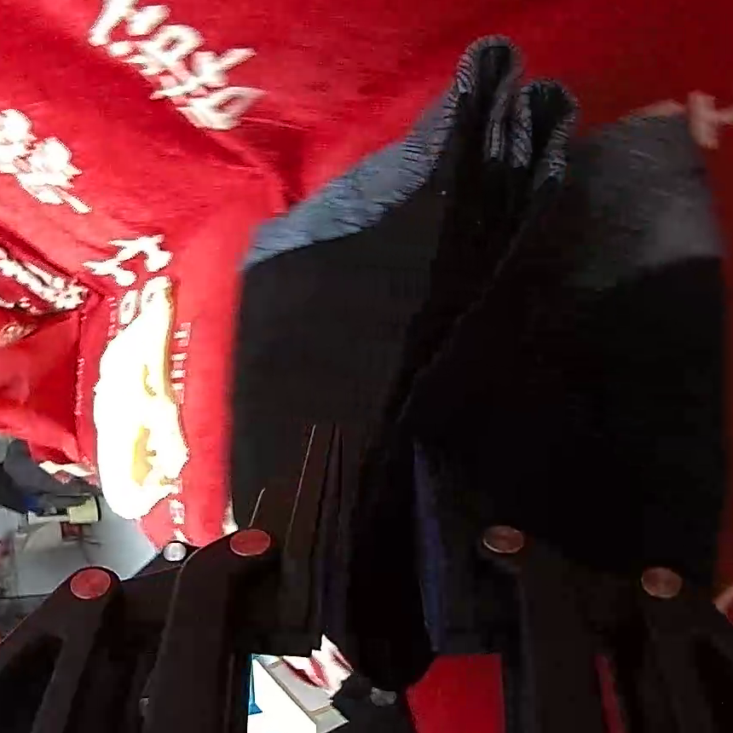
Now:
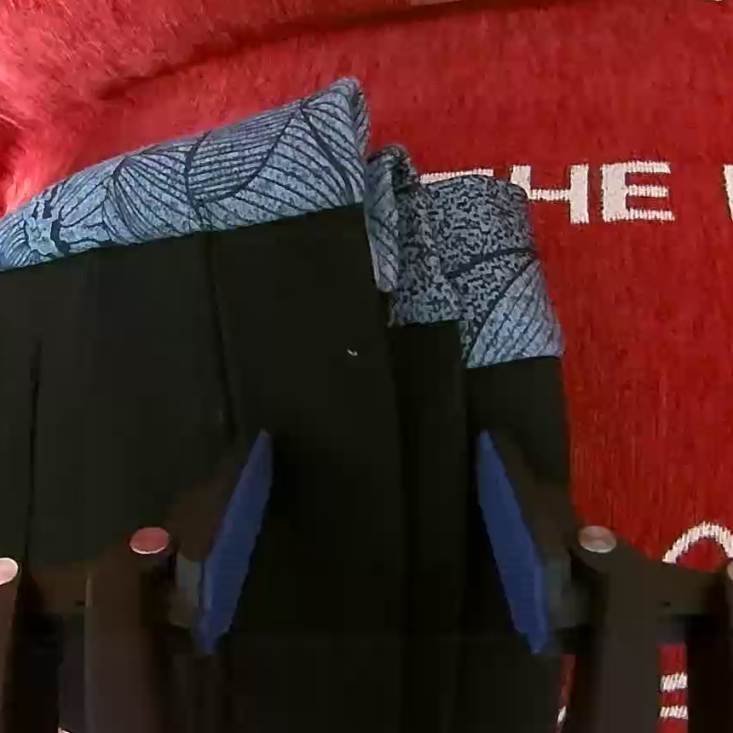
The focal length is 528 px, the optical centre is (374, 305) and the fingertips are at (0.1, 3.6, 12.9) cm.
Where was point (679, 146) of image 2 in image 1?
out of view
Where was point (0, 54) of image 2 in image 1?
[268, 85]
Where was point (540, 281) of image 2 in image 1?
[701, 193]
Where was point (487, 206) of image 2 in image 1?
[648, 136]
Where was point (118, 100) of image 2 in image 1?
[380, 93]
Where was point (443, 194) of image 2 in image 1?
[613, 133]
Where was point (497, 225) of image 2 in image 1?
[658, 150]
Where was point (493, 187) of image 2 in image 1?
[656, 118]
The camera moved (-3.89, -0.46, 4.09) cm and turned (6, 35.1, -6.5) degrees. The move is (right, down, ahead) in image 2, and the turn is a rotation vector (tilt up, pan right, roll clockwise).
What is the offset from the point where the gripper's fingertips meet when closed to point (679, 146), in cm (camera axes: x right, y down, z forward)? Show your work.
Match in image 1: out of view, so can't triangulate
Estimated depth ≈ 16.6 cm
Right of the camera ≈ 11.4 cm
Down from the camera ≈ -5.9 cm
From the fingertips = (right, down, depth) − fingertips = (11.4, -5.9, 16.6) − (0.1, 3.6, 12.9) = (11.3, -9.5, 3.7) cm
Would closing now pinch that exact spot? no
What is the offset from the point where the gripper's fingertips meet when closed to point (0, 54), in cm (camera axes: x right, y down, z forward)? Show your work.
Match in image 1: (268, 85)
Lens distortion: too large to triangulate
Estimated depth ≈ 18.5 cm
Right of the camera ≈ -18.1 cm
Down from the camera ≈ -12.1 cm
From the fingertips = (right, down, depth) − fingertips = (-18.1, -12.1, 18.5) − (0.1, 3.6, 12.9) = (-18.2, -15.7, 5.6) cm
Would closing now pinch that exact spot? no
